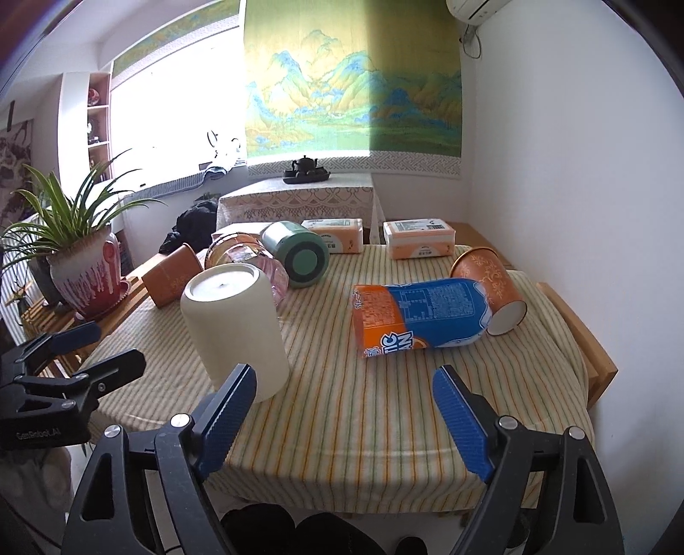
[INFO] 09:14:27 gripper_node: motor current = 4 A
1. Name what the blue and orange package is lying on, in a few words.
The striped tablecloth
2. 300 centimetres — is point (410,145) closer than that to the camera? (yes/no)
yes
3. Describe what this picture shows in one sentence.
A robot's gripper arms reach toward a table with a striped cloth, which holds cups, containers and packages in a bright room.
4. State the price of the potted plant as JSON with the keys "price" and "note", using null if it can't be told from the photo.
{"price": null, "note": "The photo doesn't show what the plant cost."}
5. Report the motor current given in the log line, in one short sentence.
The motor current is 4 A.
6. Estimate how far from the lens point (199,233) is.
133.5 centimetres
